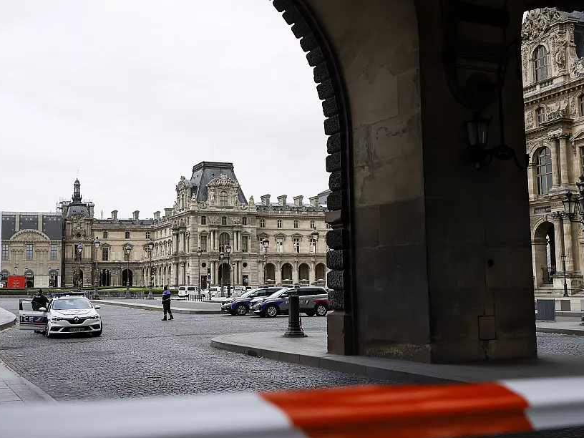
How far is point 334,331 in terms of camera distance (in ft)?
38.6

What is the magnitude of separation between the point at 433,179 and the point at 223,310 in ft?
88.2

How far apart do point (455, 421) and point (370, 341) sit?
9.63 metres

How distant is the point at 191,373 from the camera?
10.6m

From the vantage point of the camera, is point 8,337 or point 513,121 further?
point 8,337

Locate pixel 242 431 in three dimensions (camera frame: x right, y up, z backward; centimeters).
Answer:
(-10, -44, -147)

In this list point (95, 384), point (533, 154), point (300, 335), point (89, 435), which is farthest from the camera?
point (533, 154)

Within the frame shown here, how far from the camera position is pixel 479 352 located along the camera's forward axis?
10.1 meters

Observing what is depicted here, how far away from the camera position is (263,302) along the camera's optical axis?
33.3m

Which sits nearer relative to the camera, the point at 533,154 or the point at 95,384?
the point at 95,384

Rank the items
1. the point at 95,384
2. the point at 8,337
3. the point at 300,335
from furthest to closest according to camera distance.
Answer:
the point at 8,337
the point at 300,335
the point at 95,384

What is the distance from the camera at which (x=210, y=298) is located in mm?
56442

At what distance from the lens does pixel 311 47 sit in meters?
12.2

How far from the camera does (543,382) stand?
6.20 feet

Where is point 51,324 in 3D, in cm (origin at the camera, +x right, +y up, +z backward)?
(-689, -303, -1994)

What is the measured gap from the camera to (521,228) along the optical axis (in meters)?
10.6

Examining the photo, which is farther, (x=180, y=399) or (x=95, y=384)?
(x=95, y=384)

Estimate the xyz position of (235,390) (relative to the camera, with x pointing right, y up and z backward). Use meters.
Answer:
(-0.70, -2.12, -8.70)

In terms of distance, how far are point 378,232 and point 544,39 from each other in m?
42.4

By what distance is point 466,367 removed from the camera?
9.44 meters

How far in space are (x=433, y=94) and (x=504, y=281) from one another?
9.61 feet

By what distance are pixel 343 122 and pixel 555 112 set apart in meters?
39.1

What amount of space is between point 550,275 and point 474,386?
51245 mm
